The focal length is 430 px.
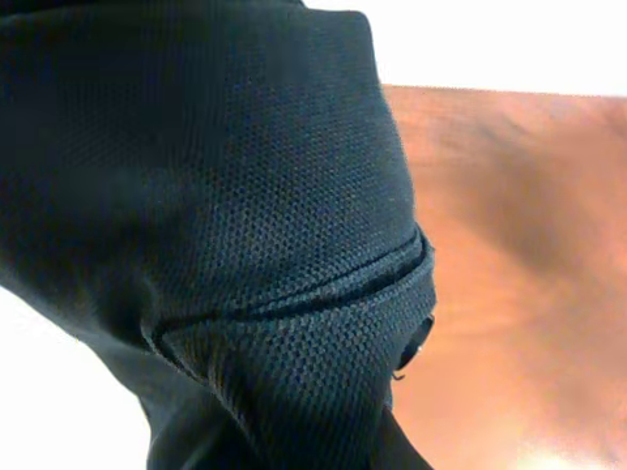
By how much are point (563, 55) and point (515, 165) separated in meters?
0.182

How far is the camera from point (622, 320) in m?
0.651

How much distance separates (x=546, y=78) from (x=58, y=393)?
79.8 cm

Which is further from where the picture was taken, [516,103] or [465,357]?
[516,103]

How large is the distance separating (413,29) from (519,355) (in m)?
0.414

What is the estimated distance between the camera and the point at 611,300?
2.146 feet

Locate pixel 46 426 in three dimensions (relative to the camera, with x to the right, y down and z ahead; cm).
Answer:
(-19.0, 13.6, 29.8)

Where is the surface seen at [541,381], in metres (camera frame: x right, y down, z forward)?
(0.289, 0.186, 0.534)

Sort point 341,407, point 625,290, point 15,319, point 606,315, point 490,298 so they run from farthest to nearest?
point 625,290, point 606,315, point 490,298, point 15,319, point 341,407

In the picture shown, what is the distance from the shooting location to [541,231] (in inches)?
24.73

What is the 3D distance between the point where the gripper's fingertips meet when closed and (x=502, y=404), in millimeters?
487

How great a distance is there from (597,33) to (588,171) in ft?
0.768

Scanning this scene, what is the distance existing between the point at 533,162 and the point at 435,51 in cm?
26.9

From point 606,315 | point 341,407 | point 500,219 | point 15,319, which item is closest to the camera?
point 341,407

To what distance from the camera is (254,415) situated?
65 mm

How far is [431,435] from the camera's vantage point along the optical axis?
0.442m

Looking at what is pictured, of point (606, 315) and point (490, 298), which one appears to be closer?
point (490, 298)

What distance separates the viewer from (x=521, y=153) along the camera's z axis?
2.187 feet

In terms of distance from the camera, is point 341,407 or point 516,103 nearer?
point 341,407

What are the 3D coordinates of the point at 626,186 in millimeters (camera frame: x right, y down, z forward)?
(581, -91, 782)

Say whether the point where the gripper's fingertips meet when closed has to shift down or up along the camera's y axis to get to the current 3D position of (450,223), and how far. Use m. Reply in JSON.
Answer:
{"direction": "up", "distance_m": 0.048}

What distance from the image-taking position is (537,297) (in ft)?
1.903

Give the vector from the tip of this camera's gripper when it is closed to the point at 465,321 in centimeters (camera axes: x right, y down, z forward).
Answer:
(18.4, 7.0, 41.4)

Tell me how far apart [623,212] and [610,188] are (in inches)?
1.86

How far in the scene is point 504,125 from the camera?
2.195 ft

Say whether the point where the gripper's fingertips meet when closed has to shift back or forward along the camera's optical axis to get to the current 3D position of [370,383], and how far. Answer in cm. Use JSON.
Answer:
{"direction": "back", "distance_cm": 2.8}

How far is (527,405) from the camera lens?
51.2 cm
